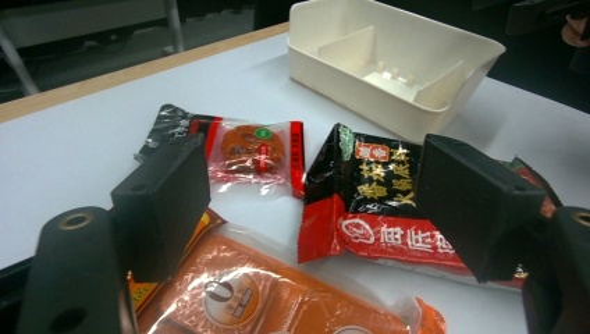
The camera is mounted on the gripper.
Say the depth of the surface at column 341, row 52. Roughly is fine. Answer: 407 millimetres
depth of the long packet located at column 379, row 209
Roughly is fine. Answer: 247 millimetres
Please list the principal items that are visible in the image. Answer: Several packaged food items, an empty cream-coloured plastic container and black gripper fingers are visible.
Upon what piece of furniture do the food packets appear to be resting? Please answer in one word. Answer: Table
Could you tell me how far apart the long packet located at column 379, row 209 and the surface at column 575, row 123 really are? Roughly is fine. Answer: 371 millimetres
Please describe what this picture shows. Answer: The picture shows a black gripper positioned over a white surface that holds several packaged food items and a cream-coloured plastic container with dividers.
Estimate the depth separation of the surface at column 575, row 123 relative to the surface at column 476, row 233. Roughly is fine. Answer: 333 millimetres
